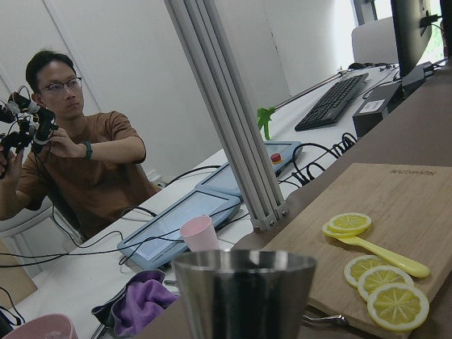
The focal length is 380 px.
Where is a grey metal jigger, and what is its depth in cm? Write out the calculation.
Pixel: (244, 298)
Edges: (187, 318), (301, 318)
Apparent size = 301 - 187 = 114 px
Physical size ~ 4.0 cm
Depth = focal length * physical size / apparent size = 380 * 4.0 / 114 = 13.3 cm
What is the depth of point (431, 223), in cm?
48.3
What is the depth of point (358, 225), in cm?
51.7
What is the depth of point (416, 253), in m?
0.450
